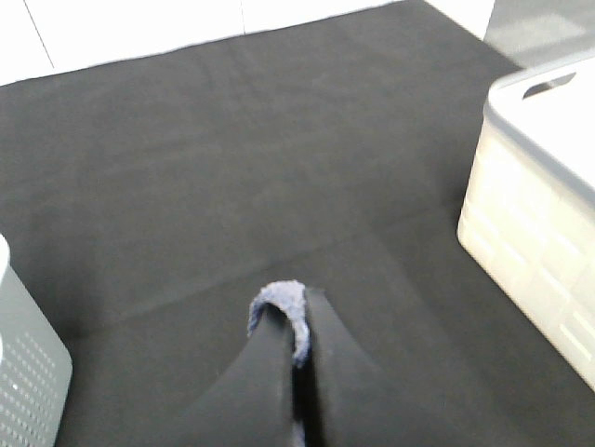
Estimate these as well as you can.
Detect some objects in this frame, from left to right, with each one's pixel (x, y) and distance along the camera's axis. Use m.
- white plastic basket: [35, 366], 0.416 m
- white plastic basket: [527, 218], 0.479 m

